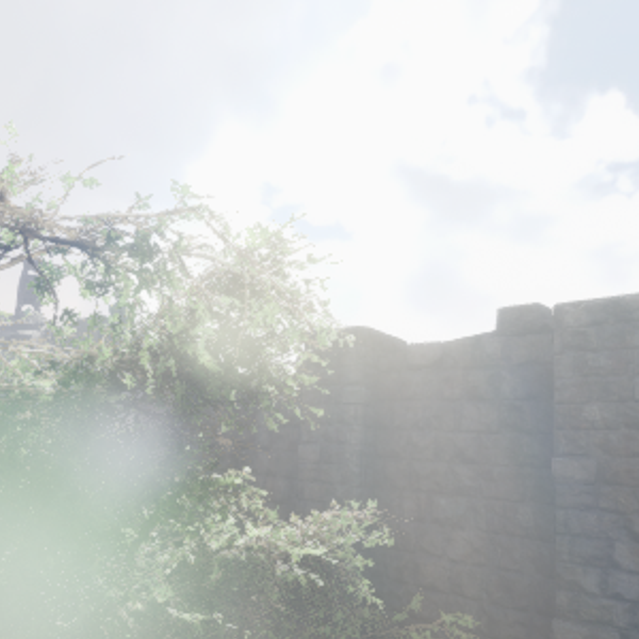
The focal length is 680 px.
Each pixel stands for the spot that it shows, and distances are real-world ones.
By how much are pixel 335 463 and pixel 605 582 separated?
425cm

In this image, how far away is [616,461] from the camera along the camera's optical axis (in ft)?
29.4

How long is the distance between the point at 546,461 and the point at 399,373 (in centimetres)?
269

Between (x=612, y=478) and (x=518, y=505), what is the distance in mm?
1397

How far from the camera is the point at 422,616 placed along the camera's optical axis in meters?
10.3

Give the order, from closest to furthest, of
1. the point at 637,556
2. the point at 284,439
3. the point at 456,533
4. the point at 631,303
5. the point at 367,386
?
the point at 637,556 < the point at 631,303 < the point at 456,533 < the point at 367,386 < the point at 284,439

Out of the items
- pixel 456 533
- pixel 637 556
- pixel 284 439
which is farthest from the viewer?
pixel 284 439

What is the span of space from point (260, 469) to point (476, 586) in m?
4.61

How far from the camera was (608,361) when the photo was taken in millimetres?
9329

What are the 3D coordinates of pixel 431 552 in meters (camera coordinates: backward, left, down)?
(-10.46, -1.62, 3.56)

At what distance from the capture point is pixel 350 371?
38.5 feet

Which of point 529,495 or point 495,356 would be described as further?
point 495,356

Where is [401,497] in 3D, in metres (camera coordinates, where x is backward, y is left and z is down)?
(-11.01, -1.23, 2.88)

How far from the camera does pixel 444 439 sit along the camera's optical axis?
10823 mm

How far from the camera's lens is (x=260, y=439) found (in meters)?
13.2

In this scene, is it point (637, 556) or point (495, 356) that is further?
point (495, 356)

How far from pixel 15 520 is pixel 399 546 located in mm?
8263

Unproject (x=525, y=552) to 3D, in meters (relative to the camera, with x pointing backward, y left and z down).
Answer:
(-9.67, -2.69, 3.22)

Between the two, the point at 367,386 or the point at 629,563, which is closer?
the point at 629,563

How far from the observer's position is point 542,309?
10.4m

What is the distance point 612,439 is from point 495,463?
1693 mm

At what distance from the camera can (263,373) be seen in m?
5.02

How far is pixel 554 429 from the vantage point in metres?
9.50
